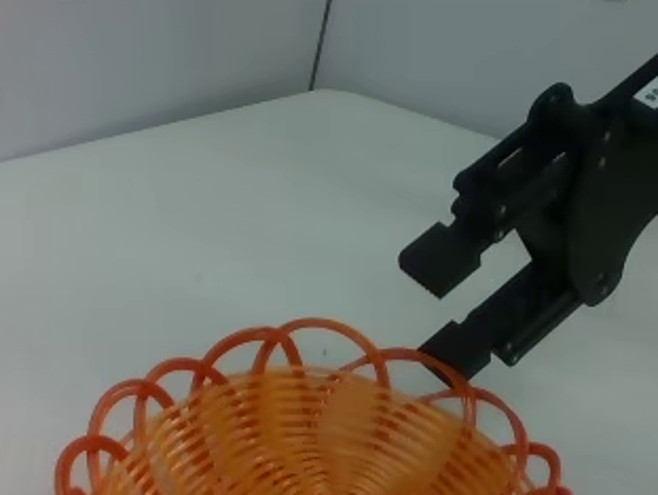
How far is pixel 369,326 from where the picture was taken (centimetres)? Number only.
56.3
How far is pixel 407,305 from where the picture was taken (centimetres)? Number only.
59.2
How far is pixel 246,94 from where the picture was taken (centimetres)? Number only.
86.6
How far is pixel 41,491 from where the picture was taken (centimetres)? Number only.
39.2
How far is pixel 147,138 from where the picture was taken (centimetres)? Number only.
75.1
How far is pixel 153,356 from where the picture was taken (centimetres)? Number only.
49.3
